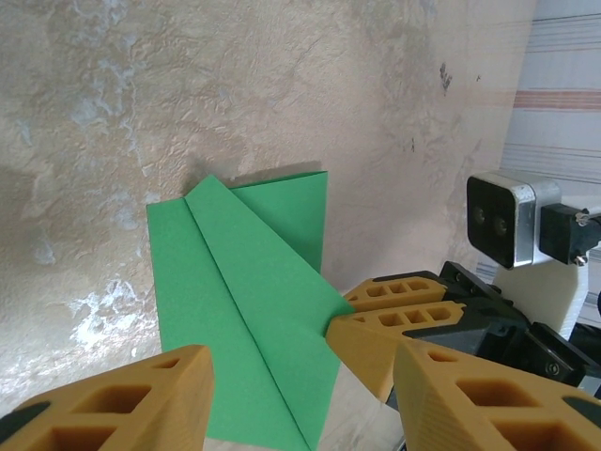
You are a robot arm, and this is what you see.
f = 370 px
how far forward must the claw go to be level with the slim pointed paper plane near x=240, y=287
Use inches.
2.4 in.

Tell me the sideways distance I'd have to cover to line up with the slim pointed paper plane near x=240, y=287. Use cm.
2.5 cm to the left, roughly.

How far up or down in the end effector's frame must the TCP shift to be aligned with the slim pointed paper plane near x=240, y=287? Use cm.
Go 2.2 cm down.

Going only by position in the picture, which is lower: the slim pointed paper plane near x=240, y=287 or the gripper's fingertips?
The gripper's fingertips are lower in the picture.

